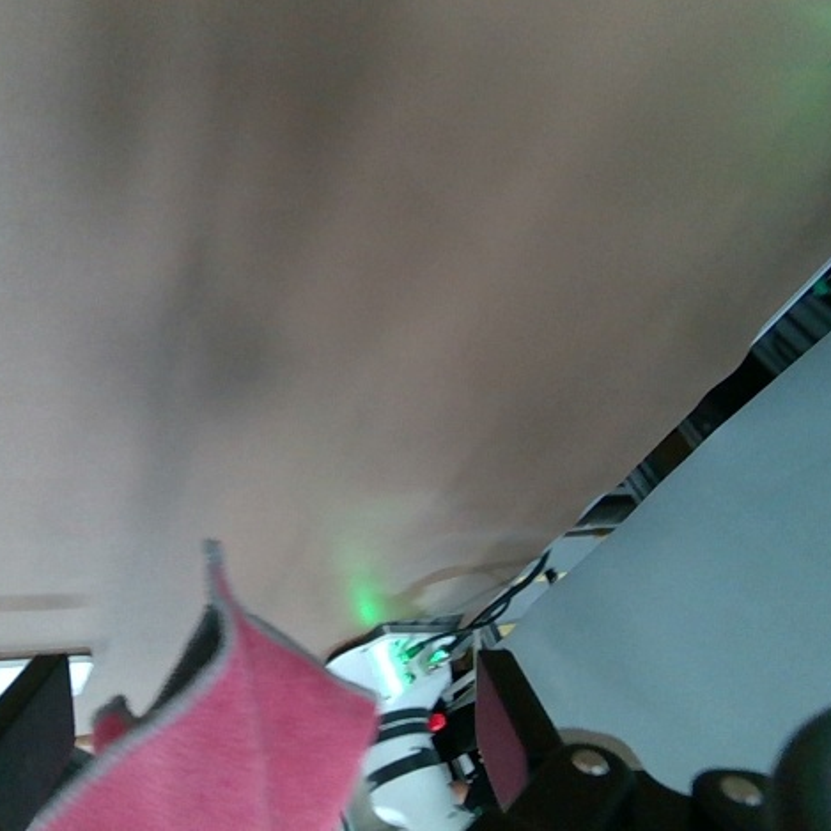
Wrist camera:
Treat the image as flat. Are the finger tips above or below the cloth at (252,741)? The finger tips appear above the cloth at (252,741) in the image.
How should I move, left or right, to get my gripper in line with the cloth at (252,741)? Looks like left.
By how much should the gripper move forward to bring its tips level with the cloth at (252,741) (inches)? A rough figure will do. Approx. 3 inches.
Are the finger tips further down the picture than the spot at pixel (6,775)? No.
